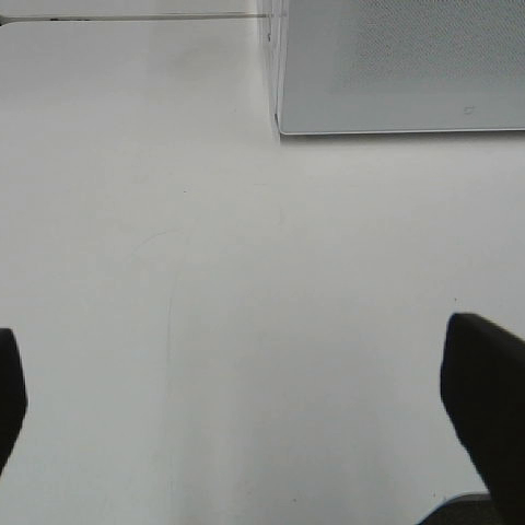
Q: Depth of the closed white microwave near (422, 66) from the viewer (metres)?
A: 0.477
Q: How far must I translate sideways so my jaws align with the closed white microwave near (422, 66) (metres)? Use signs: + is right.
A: 0.171
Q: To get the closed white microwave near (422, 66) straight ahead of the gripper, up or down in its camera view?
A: up
